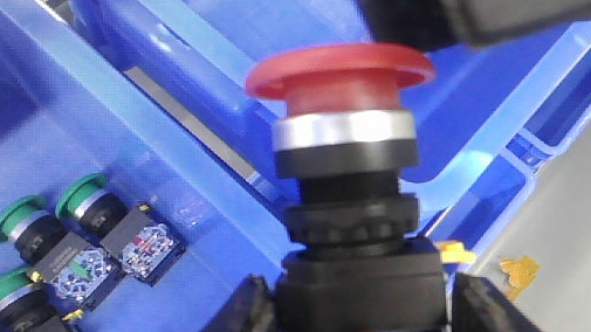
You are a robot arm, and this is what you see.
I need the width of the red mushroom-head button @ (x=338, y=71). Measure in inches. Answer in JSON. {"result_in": 0.5}
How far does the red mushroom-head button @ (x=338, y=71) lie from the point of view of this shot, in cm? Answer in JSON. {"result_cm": 10.2}
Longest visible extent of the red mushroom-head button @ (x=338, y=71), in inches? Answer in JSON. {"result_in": 1.4}
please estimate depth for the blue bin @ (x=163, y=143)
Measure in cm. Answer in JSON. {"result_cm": 26.1}
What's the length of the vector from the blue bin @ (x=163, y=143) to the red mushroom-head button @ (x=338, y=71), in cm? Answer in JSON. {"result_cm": 18.0}
